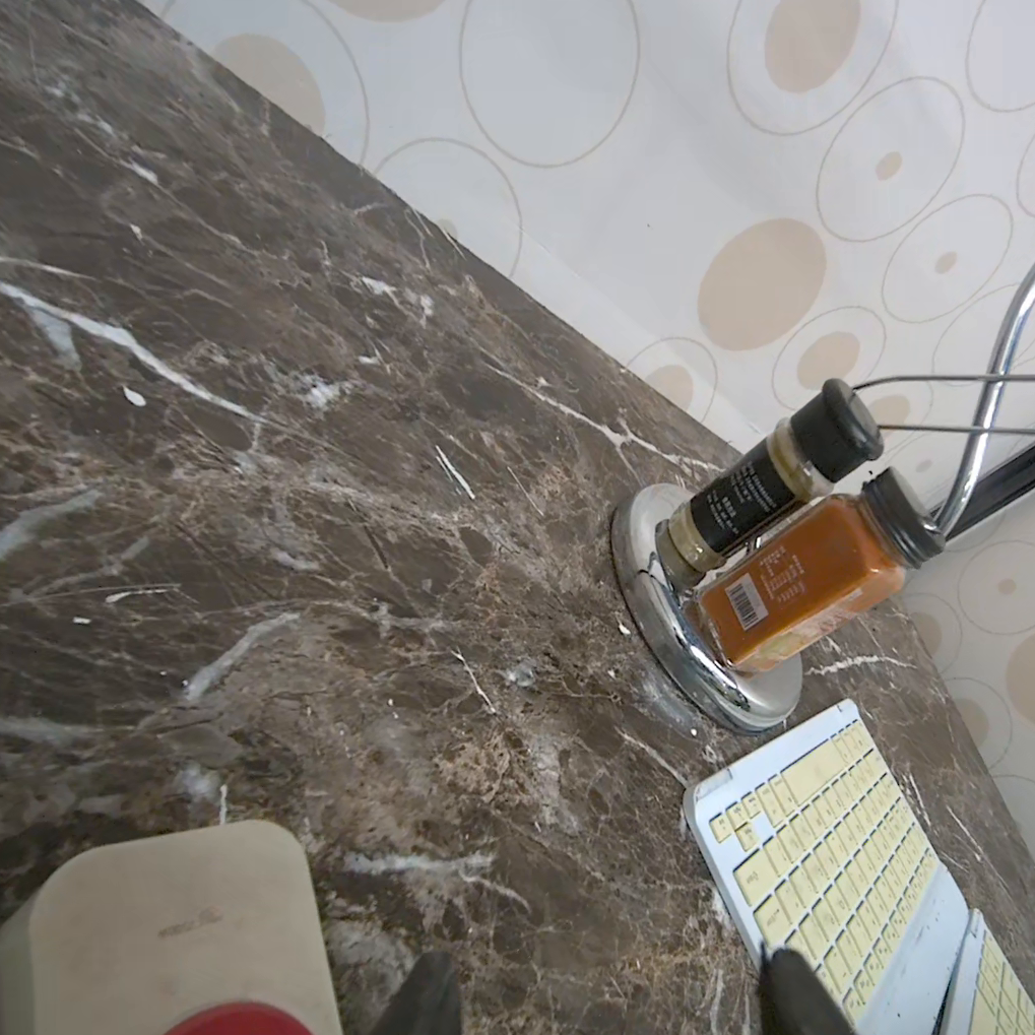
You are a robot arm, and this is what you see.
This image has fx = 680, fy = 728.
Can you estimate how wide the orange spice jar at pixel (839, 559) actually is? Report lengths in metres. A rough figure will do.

0.05 m

